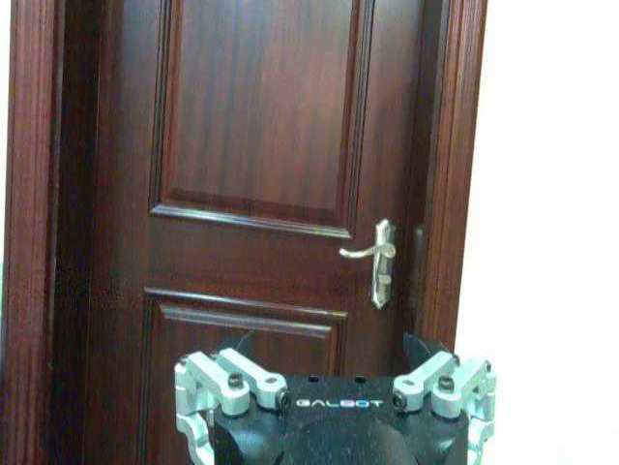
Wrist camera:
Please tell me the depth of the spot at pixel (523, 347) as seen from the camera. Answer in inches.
The spot at pixel (523, 347) sits about 24.5 inches away.
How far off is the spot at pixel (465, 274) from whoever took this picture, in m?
The camera is 0.613 metres from the spot at pixel (465, 274).
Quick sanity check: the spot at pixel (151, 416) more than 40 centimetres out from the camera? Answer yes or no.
yes
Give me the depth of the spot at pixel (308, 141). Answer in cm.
68.4 centimetres from the camera.
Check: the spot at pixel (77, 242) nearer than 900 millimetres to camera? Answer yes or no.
yes
